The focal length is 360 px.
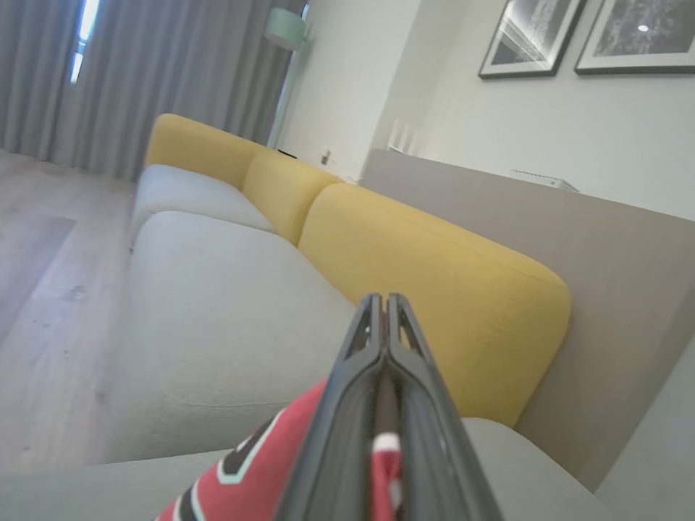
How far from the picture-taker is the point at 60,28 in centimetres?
261.0

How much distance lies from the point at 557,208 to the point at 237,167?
7.152 feet

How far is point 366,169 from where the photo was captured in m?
1.89

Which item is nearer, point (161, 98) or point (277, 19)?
point (277, 19)

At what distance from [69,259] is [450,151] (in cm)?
172.3

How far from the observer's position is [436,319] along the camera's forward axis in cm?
84.4

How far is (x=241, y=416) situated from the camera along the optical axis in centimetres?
54.1

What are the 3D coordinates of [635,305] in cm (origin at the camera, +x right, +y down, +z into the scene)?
(66.7, 10.3, 74.4)

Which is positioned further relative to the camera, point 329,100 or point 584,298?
point 329,100

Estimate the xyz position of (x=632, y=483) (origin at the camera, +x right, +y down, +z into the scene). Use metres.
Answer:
(0.792, 0.624, 0.861)

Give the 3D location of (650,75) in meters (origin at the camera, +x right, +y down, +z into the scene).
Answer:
(0.954, -0.590, 1.022)

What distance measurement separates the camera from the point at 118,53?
280.2cm

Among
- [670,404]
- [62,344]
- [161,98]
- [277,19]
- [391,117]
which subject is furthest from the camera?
[161,98]

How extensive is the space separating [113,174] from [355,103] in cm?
217.5

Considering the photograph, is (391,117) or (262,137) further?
(262,137)

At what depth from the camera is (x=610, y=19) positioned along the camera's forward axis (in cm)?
113.6

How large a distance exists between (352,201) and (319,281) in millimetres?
378

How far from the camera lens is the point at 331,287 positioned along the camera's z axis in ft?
3.79

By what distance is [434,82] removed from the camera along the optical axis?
1.89m

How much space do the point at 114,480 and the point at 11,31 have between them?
11.336 feet

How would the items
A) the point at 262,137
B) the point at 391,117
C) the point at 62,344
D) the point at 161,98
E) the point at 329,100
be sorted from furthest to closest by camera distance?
the point at 262,137
the point at 161,98
the point at 329,100
the point at 391,117
the point at 62,344

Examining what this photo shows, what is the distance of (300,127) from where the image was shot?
2.81 meters

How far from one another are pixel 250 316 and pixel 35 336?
71.7 cm
